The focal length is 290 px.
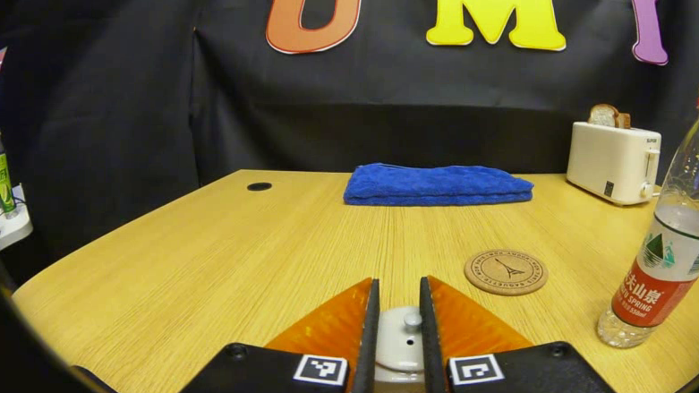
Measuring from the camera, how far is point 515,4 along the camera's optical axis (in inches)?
16.87

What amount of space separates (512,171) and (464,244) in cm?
38.0

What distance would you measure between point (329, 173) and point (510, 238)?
0.464 m

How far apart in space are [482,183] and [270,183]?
17.01 inches

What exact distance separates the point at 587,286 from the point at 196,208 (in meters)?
0.570

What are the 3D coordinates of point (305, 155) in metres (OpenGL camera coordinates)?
(-0.112, 0.114, -0.704)

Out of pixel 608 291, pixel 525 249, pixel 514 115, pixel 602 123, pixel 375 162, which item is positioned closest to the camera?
pixel 608 291

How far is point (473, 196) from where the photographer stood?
439 millimetres

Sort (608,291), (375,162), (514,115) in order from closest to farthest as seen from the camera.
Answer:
(608,291) < (514,115) < (375,162)

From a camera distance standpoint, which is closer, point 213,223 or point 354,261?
point 354,261

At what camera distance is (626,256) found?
0.707 feet

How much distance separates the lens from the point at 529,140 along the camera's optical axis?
1.773 feet

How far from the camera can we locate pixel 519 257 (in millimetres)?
272

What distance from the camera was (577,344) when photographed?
0.136 meters

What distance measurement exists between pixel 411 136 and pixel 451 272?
0.421 metres

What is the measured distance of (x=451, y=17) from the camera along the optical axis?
0.498m

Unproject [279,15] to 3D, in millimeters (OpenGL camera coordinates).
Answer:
(-220, 542, -620)

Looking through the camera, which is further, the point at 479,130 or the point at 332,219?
the point at 479,130

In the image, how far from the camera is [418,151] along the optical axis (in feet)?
2.045

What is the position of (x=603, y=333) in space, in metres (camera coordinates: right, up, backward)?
(0.177, -0.128, -0.125)

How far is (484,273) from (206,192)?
1.740ft

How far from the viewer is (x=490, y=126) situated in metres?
0.554
